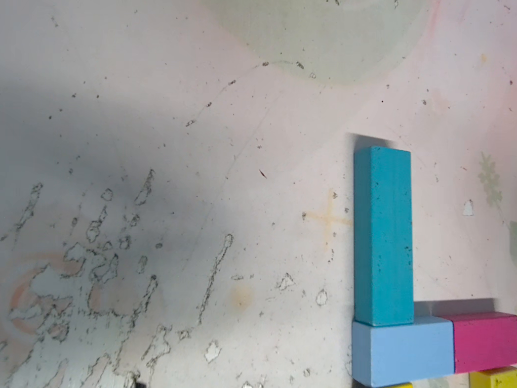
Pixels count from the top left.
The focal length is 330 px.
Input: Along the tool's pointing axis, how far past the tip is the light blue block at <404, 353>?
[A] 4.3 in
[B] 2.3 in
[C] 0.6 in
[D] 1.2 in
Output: [B] 2.3 in
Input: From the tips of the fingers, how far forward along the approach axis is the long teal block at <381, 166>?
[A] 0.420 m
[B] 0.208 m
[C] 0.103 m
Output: [C] 0.103 m
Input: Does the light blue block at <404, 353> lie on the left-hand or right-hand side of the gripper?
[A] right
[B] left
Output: [A] right
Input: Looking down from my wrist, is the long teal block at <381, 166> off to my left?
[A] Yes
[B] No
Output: [B] No
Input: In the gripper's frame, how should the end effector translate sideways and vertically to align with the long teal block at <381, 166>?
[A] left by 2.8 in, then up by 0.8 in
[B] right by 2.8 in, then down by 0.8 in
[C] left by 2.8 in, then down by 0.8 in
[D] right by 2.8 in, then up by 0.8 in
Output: [D] right by 2.8 in, then up by 0.8 in
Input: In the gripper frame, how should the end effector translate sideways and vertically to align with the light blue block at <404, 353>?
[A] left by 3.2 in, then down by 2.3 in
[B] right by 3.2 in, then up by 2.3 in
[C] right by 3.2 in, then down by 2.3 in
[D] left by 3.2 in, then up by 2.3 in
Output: [C] right by 3.2 in, then down by 2.3 in
